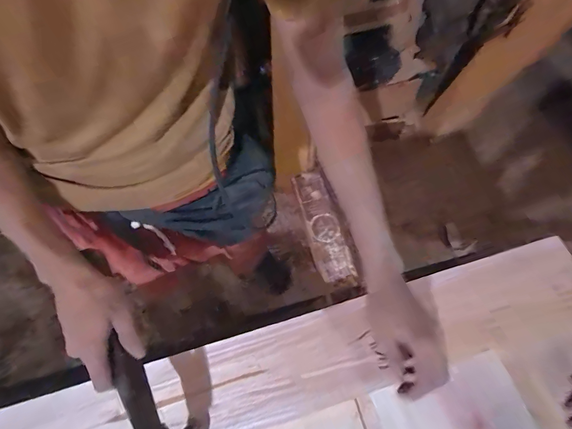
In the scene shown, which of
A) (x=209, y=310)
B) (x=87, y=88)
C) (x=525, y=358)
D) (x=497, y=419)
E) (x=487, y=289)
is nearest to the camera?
(x=87, y=88)

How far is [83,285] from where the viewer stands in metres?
0.360

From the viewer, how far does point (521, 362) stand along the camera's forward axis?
48.6cm

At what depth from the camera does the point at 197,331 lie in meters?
0.663

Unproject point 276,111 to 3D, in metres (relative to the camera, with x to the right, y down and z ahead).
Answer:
(-0.020, -0.232, 0.687)

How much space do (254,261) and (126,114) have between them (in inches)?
18.51

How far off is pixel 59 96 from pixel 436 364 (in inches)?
17.73

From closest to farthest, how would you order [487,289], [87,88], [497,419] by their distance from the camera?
[87,88] → [497,419] → [487,289]

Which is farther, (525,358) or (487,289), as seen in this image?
(487,289)

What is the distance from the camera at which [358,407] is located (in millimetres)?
420

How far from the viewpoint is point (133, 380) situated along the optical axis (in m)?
0.363

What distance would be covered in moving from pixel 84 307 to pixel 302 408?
0.303m

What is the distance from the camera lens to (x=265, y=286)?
2.279 feet

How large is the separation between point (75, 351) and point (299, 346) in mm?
272

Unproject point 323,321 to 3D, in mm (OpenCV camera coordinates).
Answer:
(53, 152, 440)

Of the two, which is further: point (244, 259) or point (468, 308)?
point (244, 259)

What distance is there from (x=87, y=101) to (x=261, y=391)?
0.396 meters

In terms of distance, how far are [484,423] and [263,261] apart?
1.527ft

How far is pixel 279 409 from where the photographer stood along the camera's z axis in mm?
418

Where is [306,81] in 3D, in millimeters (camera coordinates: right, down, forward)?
(26, -170, 388)

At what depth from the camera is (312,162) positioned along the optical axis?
690 millimetres

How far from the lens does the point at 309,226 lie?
0.575 m

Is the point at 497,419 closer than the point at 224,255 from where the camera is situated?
Yes
